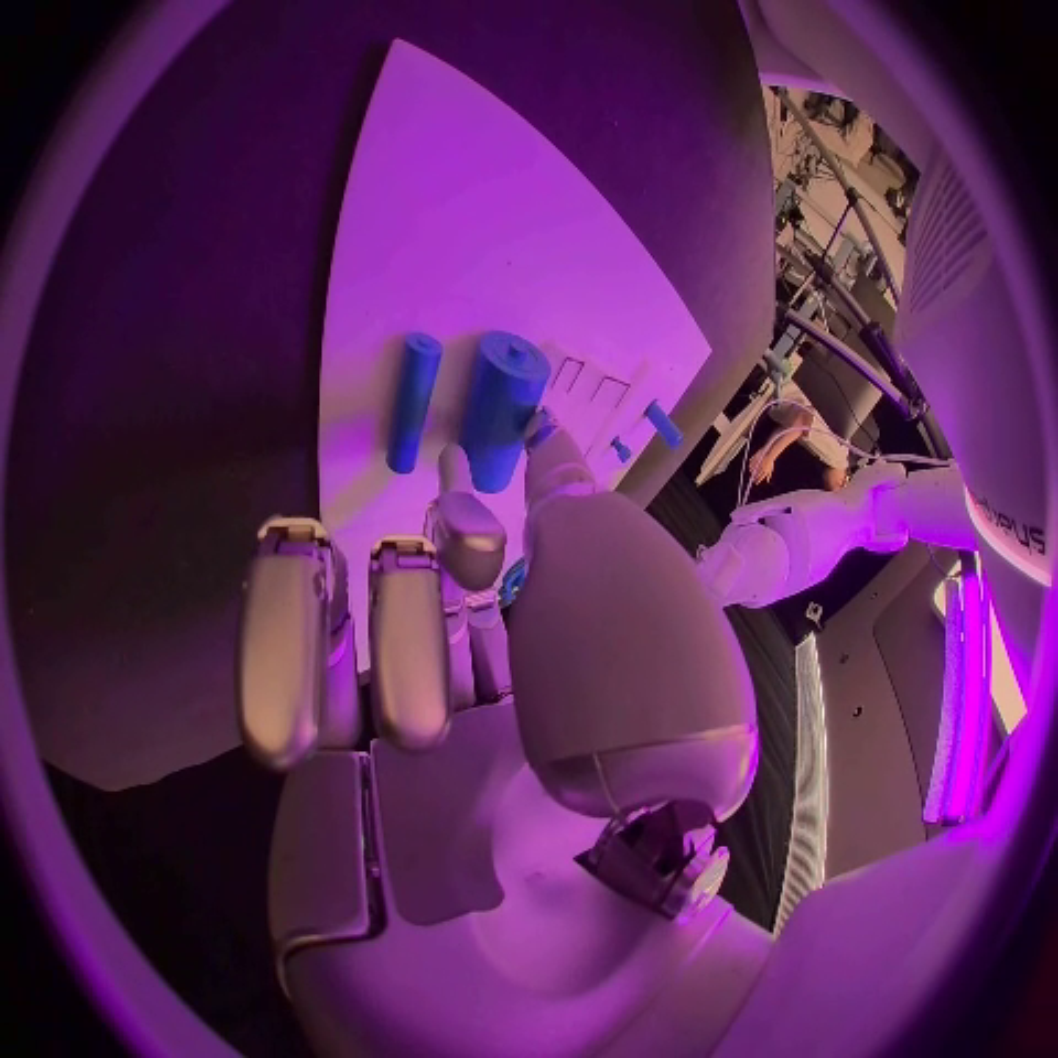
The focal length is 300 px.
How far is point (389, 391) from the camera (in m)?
0.11
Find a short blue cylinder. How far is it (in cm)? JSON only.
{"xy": [419, 364], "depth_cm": 9.8}
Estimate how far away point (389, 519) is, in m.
0.17
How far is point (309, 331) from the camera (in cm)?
7.7
